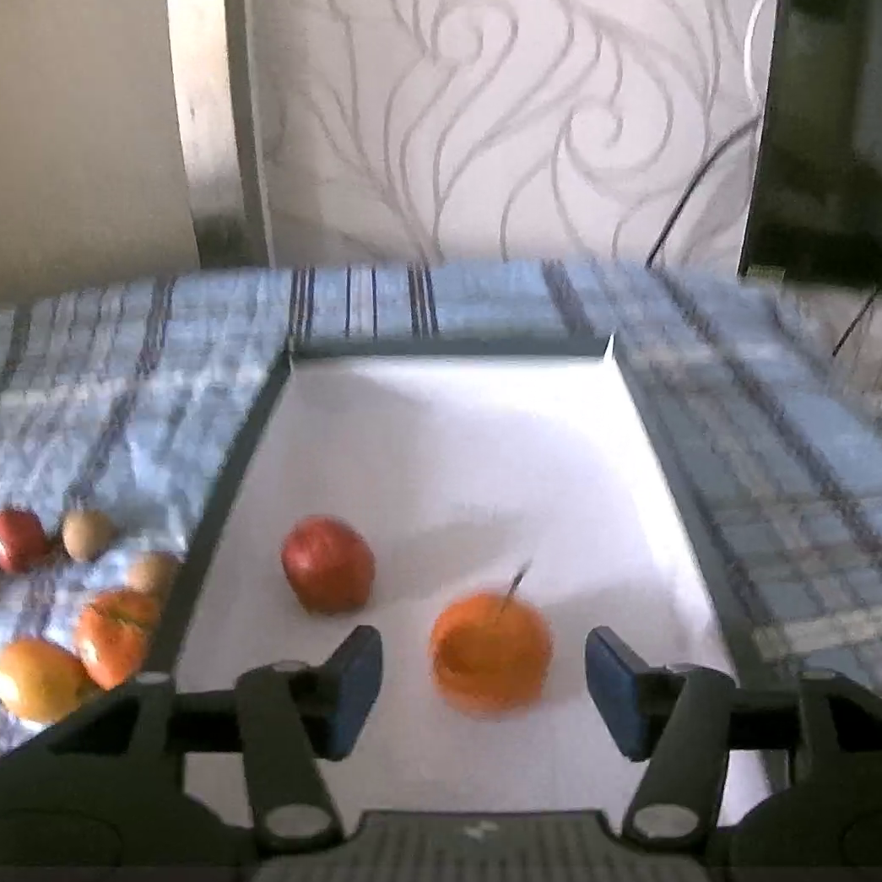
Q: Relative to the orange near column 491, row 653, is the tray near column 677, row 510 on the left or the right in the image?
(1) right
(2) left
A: 1
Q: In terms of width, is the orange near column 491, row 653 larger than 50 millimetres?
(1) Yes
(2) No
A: 2
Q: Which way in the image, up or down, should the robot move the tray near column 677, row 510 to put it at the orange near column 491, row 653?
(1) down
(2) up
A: 1
